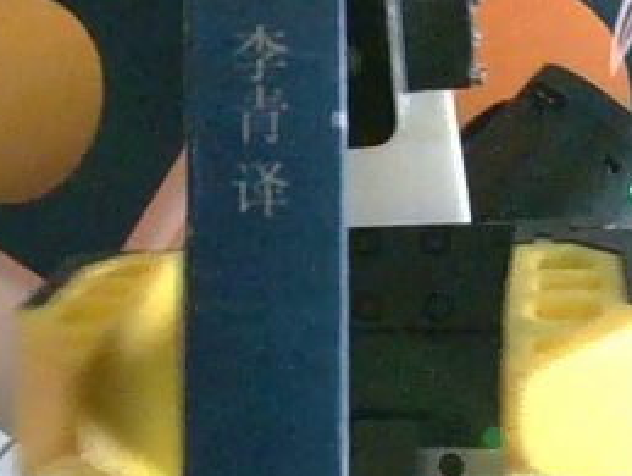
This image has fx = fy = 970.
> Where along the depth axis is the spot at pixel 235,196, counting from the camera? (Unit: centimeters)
5.9 centimeters.
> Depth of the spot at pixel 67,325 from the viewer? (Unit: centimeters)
17.8 centimeters.
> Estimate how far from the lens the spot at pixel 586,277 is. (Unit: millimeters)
181 millimeters.
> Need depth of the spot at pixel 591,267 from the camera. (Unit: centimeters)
18.7 centimeters.
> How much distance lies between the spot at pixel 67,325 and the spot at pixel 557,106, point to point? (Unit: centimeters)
18.0 centimeters.
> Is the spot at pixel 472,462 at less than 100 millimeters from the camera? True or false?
False.
